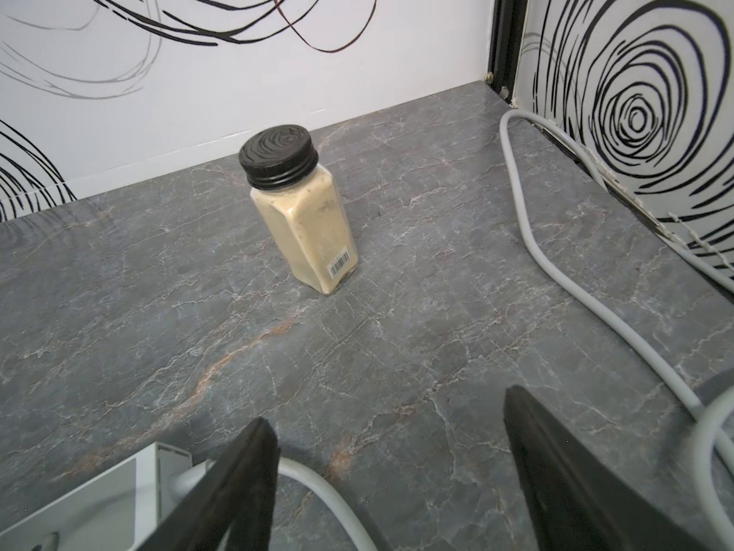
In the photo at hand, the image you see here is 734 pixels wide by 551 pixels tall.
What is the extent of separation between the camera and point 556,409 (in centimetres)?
17.1

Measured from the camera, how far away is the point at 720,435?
0.470 ft

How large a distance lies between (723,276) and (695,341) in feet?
0.213

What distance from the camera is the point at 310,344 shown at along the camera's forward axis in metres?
0.237

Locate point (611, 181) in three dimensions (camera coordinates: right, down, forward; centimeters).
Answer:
(24.0, -8.6, 28.4)

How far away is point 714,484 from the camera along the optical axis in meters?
0.134

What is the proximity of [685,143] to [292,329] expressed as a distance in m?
0.334

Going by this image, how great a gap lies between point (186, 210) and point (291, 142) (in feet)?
0.977

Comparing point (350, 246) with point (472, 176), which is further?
point (472, 176)

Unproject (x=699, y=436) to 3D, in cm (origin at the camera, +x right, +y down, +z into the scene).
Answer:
(17.1, 7.7, 14.5)

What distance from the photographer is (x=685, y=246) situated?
22.6 cm

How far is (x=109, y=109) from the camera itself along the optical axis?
0.398 meters

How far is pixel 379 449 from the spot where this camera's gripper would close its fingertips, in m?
0.095

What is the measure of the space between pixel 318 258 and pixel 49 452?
210 mm

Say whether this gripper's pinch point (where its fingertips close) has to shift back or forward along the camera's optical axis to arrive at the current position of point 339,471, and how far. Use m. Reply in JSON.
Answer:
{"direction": "forward", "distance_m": 0.082}

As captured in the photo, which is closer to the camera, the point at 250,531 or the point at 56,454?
the point at 250,531

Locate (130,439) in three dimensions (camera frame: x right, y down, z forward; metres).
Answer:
(-0.153, 0.099, 0.213)

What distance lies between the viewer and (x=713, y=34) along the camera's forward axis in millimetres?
188

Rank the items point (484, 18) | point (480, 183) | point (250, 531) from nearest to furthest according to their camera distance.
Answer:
point (250, 531)
point (480, 183)
point (484, 18)

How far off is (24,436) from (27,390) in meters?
0.048

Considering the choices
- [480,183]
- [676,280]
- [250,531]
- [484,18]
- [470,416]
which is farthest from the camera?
[484,18]

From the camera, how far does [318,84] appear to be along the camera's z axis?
0.415 m

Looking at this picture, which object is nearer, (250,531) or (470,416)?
(250,531)

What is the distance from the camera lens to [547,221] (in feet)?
0.910

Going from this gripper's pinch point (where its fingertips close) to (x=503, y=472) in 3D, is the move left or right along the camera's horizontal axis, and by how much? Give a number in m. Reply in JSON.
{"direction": "right", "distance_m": 0.065}

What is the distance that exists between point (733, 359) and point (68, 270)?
61.4cm

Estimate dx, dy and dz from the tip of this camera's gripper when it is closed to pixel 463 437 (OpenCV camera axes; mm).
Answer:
(48, 36, 78)
